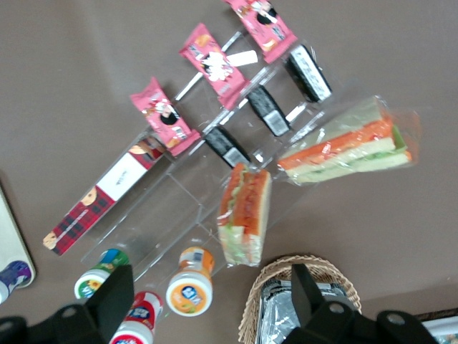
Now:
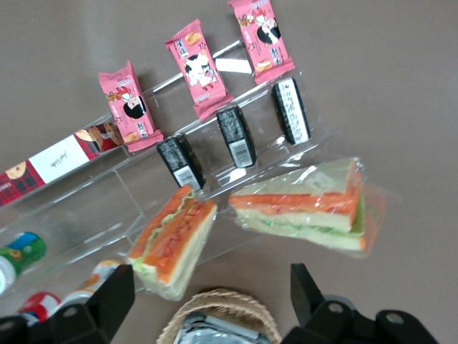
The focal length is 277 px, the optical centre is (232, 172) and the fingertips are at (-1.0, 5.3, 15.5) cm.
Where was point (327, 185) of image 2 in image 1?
[362, 121]
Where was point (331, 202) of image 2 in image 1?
[371, 131]
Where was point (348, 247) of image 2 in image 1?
[397, 163]
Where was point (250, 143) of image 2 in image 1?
[281, 112]
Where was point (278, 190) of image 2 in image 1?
[320, 140]
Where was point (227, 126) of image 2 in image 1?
[258, 103]
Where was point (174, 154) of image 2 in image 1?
[220, 140]
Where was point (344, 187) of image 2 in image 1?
[379, 115]
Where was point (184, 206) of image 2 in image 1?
[244, 178]
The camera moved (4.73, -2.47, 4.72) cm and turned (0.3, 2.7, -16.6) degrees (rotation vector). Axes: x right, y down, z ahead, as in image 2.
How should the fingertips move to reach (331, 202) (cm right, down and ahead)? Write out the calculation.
In image 1: (371, 131)
Lens distortion: small
Without the rotation = (371, 131) rotated by (-0.3, -2.7, 16.6) degrees = (361, 172)
Disparity in x = 361 - 331 = 30 px
Pixels from centre = 361 - 232 = 129 px
Depth = (focal length * move right - pixels from centre * move ahead) / disparity = (277 * 4.73 - 129 * 4.72) / 30 = (1310.21 - 608.88) / 30 = 701.33 / 30 = 23.4 cm
Right of the camera = (x - centre x) * depth / focal length = (331 - 232) * 23.4 / 277 = 8.4 cm
Down from the camera = (y - centre y) * depth / focal length = (202 - 172) * 23.4 / 277 = 2.5 cm
Offset = (right, down, depth) - fingertips = (8.4, 2.5, 23.4) - (-1.0, 5.3, 15.5) = (9.4, -2.8, 7.9) cm
Would the fingertips close on that exact spot? no
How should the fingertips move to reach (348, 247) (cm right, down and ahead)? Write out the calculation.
In image 1: (397, 163)
Lens distortion: small
Without the rotation = (397, 163) rotated by (-0.3, -2.7, 16.6) degrees = (376, 209)
Disparity in y = 209 - 247 = -38 px
Pixels from centre = 209 - 172 = 37 px
Depth = (focal length * move down - pixels from centre * move ahead) / disparity = (277 * (-2.47) - 37 * 4.72) / (-38) = (-684.19 - 174.64) / (-38) = -858.83 / (-38) = 22.6 cm
Right of the camera: about 9.6 cm
Down from the camera: about 6.2 cm
Offset = (right, down, depth) - fingertips = (9.6, 6.2, 22.6) - (-1.0, 5.3, 15.5) = (10.6, 0.9, 7.1) cm
Would the fingertips close on that exact spot? no
